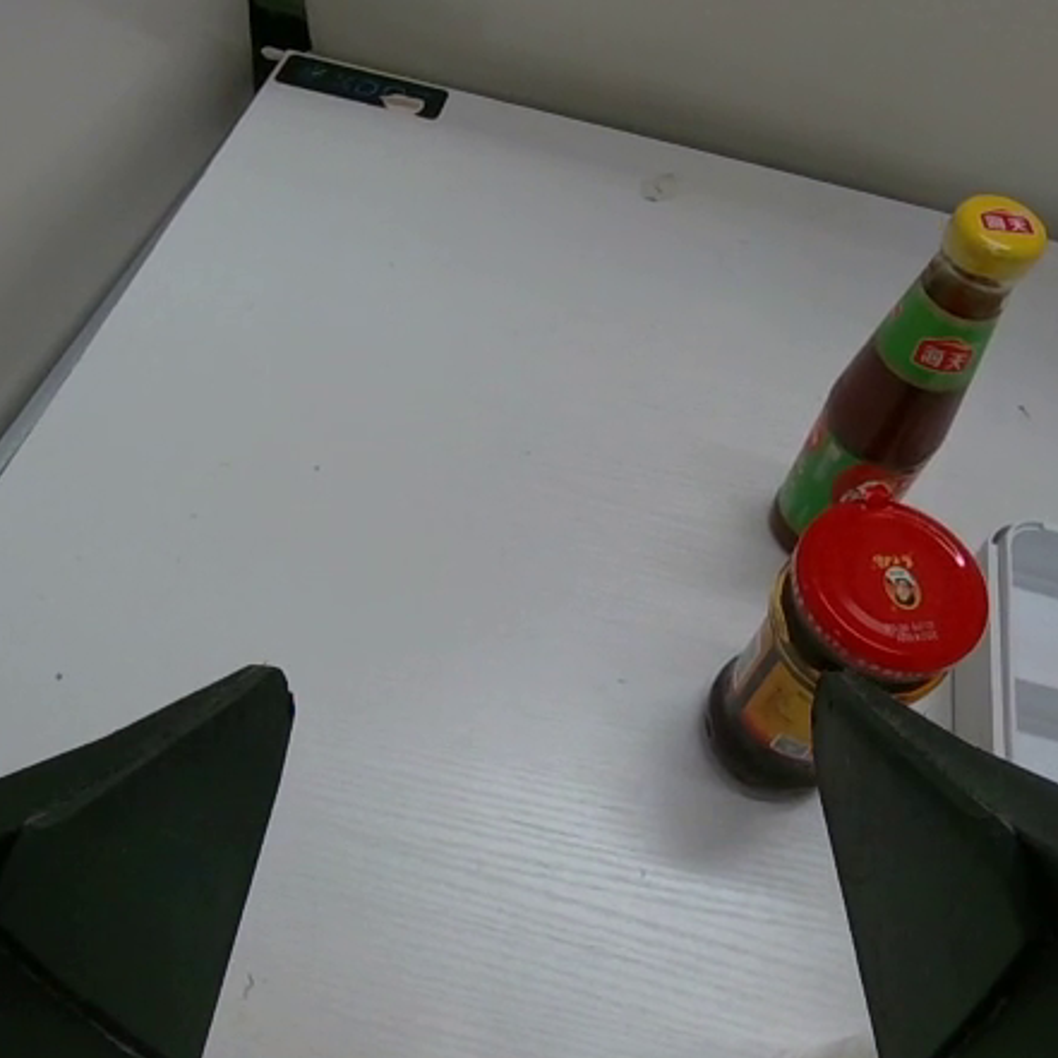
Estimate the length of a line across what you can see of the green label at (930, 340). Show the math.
True span ≈ 3.8 cm
Edges: (885, 320), (977, 362)
Apparent span = √((977 - 885)² + (362 - 320)²) = 101 px
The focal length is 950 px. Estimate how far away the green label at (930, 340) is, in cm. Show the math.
Distance from the camera = focal length × true span / apparent span = 950 × 3.8 / 101 = 35.7 cm
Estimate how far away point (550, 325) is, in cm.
53.3
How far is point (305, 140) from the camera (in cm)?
58.7
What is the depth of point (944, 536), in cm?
32.0
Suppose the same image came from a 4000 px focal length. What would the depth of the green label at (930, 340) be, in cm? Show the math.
Distance from the camera = focal length × true span / apparent span = 4000 × 3.8 / 101 = 150.5 cm
